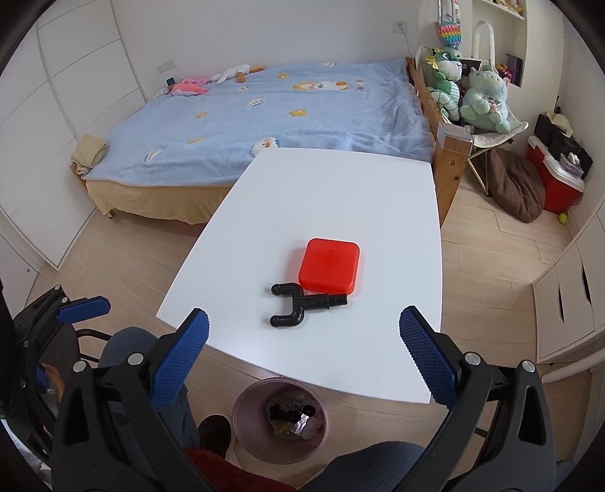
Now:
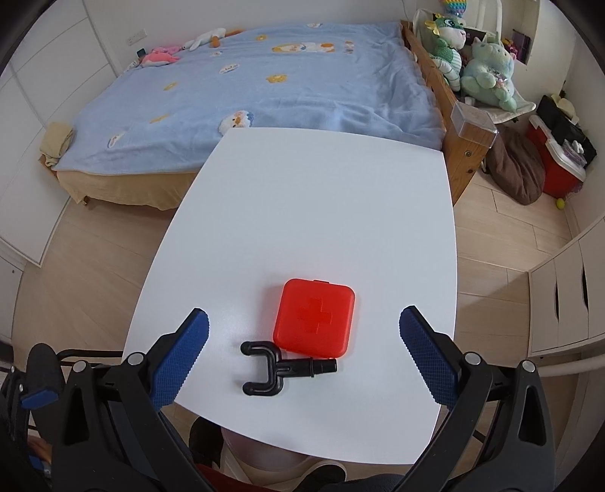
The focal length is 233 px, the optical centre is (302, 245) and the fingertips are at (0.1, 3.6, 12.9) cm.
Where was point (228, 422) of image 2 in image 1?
[258, 357]
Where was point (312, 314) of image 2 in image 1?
[328, 259]
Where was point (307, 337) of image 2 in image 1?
[325, 275]
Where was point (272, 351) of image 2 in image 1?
[297, 288]
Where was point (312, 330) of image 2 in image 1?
[328, 269]
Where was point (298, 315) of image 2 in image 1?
[317, 260]
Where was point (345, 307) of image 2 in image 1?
[352, 256]
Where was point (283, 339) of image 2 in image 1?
[305, 277]
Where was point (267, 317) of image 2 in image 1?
[292, 268]
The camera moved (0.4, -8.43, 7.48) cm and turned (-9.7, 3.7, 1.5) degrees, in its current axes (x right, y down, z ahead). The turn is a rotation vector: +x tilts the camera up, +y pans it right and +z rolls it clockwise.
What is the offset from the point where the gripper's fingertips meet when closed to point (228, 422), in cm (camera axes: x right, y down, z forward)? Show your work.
Same point in image 1: (258, 357)
Lens distortion: too large to triangulate
Estimated depth ≈ 16.3 cm
Right of the camera ≈ -6.9 cm
Down from the camera ≈ 16.6 cm
From the fingertips = (right, down, depth) − fingertips = (-6.9, 16.6, 16.3) − (0.1, 3.6, 12.9) = (-7.0, 13.0, 3.4) cm
If I closed now, would that point be between the fingertips? no
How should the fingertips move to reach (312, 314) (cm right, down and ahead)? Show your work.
Same point in image 1: (328, 259)
Lens distortion: small
With the camera's turn undone = (328, 259) rotated by (9.7, -3.7, -1.5) degrees = (313, 219)
Parallax in y = 219 − 314 = -95 px
Pixels from centre = 219 − 245 = -26 px
Depth = (focal length × move down − pixels from centre × move ahead) / parallax = (233 × (-8.43) − (-26) × 7.48) / (-95) = (-1964.19 − (-194.48)) / (-95) = -1769.71 / (-95) = 18.6 cm
Right of the camera ≈ 0.8 cm
Down from the camera ≈ 5.7 cm
From the fingertips = (right, down, depth) − fingertips = (0.8, 5.7, 18.6) − (0.1, 3.6, 12.9) = (0.7, 2.1, 5.7) cm
If I closed now, would that point be between the fingertips? no
